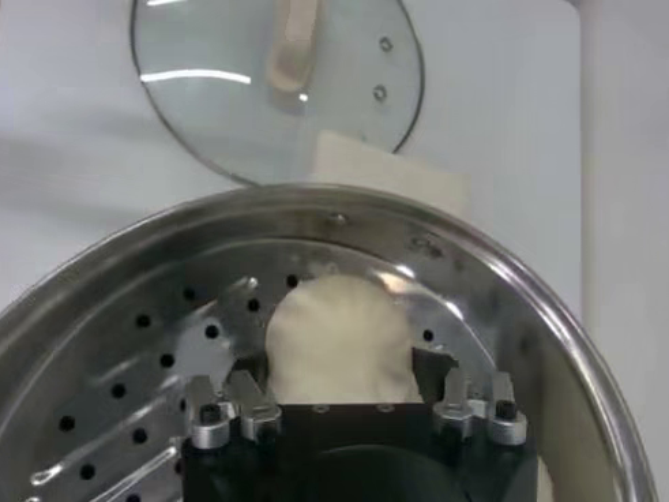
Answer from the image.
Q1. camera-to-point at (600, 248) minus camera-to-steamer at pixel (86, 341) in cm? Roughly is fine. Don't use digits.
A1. twenty-seven centimetres

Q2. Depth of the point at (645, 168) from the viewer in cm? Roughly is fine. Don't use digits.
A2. forty-four centimetres

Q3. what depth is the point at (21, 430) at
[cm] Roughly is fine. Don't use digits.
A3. eighteen centimetres

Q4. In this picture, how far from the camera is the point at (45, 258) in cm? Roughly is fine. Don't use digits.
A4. thirty-four centimetres

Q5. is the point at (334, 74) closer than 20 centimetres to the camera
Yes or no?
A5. no

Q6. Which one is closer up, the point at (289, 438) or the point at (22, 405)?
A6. the point at (289, 438)

